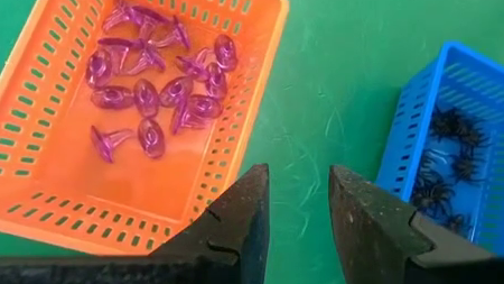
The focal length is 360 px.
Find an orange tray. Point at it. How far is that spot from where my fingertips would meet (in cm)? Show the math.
Where the fingertips would meet: pixel (301, 180), depth ≈ 11.0 cm
Orange tray: pixel (34, 188), depth ≈ 19.8 cm
Ahead = object depth − fingertip depth = 19.8 − 11.0 = 8.8 cm
Right of the fingertips ≈ -13.9 cm
Down from the fingertips ≈ 2.0 cm
Distance = √(ahead² + right² + down²) = √(8.8² + (-13.9)² + 2.0²) = 16.6 cm
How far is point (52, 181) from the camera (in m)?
0.204
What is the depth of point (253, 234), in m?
0.068
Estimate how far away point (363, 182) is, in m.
0.092
